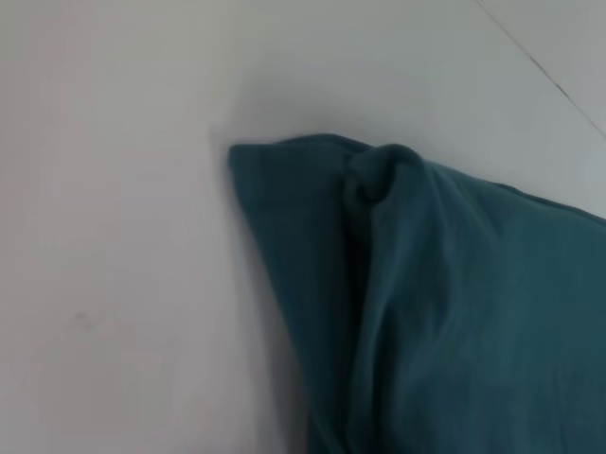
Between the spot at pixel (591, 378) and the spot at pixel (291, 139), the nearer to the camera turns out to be the spot at pixel (291, 139).
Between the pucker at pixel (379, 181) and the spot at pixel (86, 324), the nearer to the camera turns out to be the spot at pixel (86, 324).
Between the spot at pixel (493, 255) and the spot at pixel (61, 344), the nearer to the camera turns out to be the spot at pixel (61, 344).
